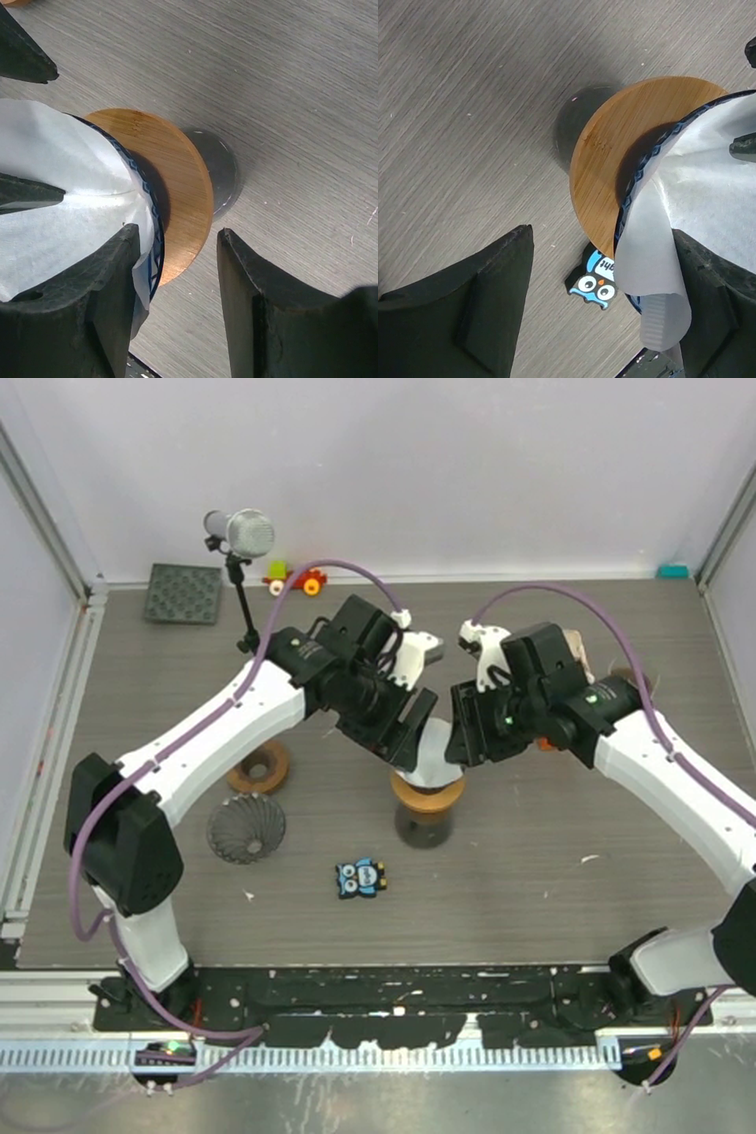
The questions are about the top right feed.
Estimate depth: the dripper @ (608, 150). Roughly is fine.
approx. 153 mm

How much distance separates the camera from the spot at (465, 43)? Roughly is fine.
approx. 258 mm

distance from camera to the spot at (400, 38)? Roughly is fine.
approx. 250 mm

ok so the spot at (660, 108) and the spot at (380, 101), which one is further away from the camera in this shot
the spot at (380, 101)

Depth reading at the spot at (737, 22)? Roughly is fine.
approx. 287 mm

